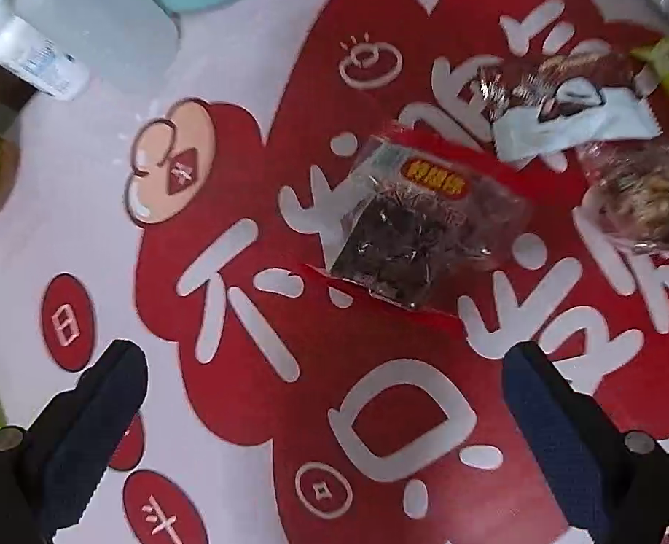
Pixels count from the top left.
what's the real distance pixel 229,446 to pixel 334,12
Tell me briefly.
Roughly 23.7 cm.
camera to pixel 261,64 distance pls
Tell me briefly.
23.0 cm or so.
Pixel 506,92 is how far from the camera? Answer in a sentence.
That's 18.8 cm.
Which has the lower depth value, pixel 334,12 or pixel 525,515? Answer in a sentence.
Pixel 525,515 is closer to the camera.
So how far away from us is pixel 394,376 in this picture? Answer in a sentence.
I'd say 18.7 cm.
From this vantage point, how far off is pixel 519,126? Tell me briefly.
Maybe 18.3 cm.
How far is pixel 229,446 from me, looking through this camera? Tell me briefly.
About 20.2 cm from the camera.
